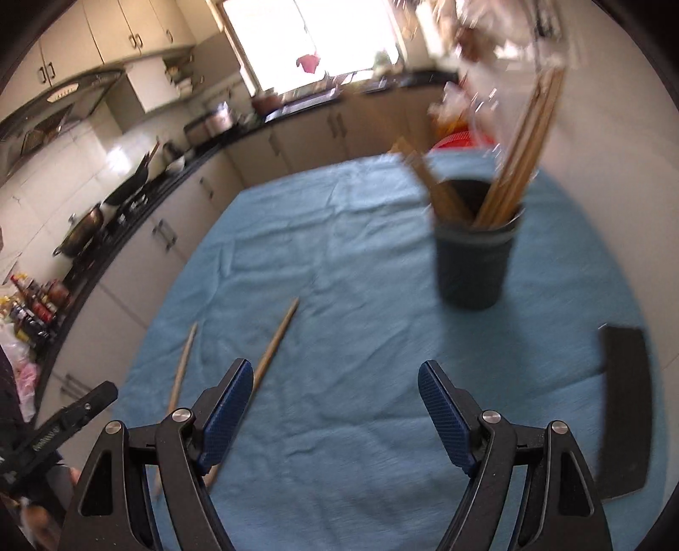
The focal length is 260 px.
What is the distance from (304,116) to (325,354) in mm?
1400

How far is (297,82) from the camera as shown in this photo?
57.56 inches

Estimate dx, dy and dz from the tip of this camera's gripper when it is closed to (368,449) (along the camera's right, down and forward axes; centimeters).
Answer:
(2.5, 8.1, 4.1)

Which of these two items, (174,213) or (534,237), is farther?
(174,213)

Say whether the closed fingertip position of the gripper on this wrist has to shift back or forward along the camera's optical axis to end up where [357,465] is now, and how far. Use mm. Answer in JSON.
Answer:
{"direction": "forward", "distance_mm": 34}

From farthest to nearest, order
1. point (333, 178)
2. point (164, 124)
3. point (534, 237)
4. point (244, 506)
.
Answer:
point (164, 124), point (333, 178), point (534, 237), point (244, 506)

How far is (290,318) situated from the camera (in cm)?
27.9

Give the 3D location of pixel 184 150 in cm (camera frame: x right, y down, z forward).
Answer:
(-114.8, -109.9, 153.5)

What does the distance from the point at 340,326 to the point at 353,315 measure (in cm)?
1.7

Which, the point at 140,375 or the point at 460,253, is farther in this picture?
the point at 140,375

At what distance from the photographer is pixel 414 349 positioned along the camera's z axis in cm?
21.4

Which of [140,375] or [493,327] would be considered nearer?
[493,327]

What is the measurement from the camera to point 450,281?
205 mm

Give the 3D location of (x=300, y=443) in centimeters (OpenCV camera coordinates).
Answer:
(-2.8, 12.3, 18.7)

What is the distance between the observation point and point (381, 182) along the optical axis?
0.415m

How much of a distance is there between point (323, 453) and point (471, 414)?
0.476 ft

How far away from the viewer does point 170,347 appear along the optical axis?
0.311 m

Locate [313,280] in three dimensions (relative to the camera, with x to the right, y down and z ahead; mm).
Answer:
(-24, -15, 308)

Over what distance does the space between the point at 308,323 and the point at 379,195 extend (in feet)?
0.805

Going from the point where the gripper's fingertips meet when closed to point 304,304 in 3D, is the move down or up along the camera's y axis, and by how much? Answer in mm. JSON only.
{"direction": "up", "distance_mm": 23}

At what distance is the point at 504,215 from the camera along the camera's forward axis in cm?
16.1

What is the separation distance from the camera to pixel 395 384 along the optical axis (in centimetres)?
19.9

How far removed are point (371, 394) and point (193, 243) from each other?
1256 mm

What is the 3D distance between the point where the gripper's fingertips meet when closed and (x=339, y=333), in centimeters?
12.0

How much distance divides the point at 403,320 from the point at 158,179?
1.714 meters

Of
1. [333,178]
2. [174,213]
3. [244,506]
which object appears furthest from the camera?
[174,213]

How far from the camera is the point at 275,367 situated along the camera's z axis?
24.4cm
